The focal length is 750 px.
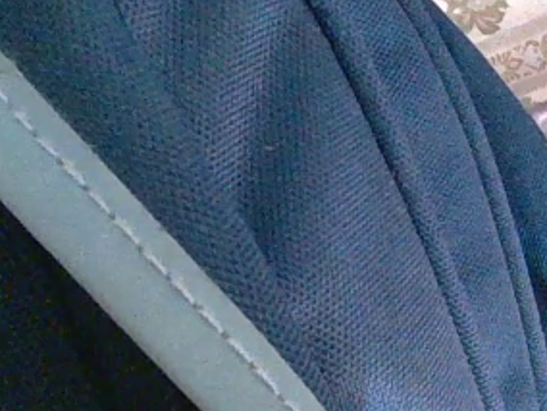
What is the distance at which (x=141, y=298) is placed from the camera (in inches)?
2.63

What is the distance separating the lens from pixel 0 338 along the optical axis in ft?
0.28

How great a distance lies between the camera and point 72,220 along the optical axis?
0.219ft

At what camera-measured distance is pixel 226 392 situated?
66 mm

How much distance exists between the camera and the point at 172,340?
0.07m

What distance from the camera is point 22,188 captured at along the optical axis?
0.07 meters
